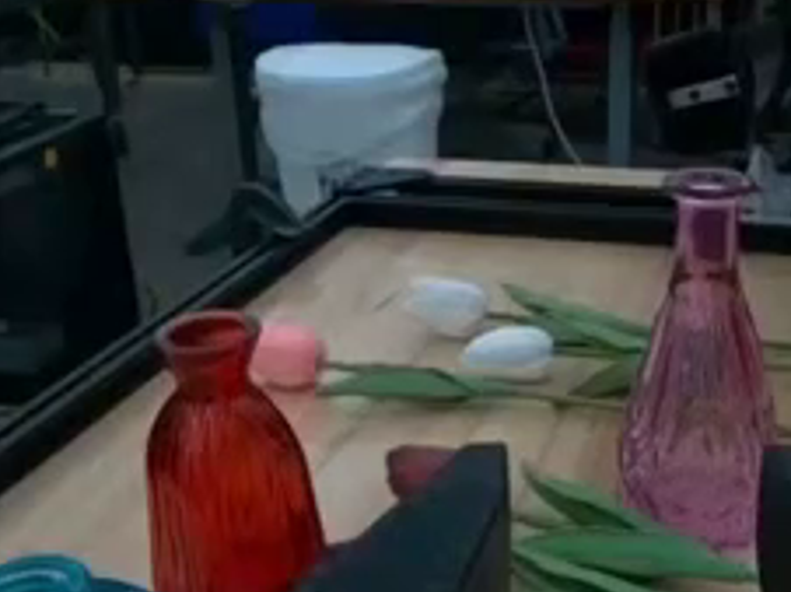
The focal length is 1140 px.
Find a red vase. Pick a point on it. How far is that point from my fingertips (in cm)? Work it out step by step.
Where the fingertips would meet: at (651, 505), depth: about 11.0 cm
Red vase: at (232, 488), depth: about 40.2 cm
Forward = object depth - fingertip depth = 40.2 - 11.0 = 29.2 cm
Right of the fingertips: about -12.1 cm
Down from the fingertips: about 4.5 cm
Straight-line distance = sqrt(forward^2 + right^2 + down^2) = sqrt(29.2^2 + (-12.1)^2 + 4.5^2) = 31.9 cm
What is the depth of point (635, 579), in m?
0.43
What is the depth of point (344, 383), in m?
0.59
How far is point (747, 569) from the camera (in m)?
0.43
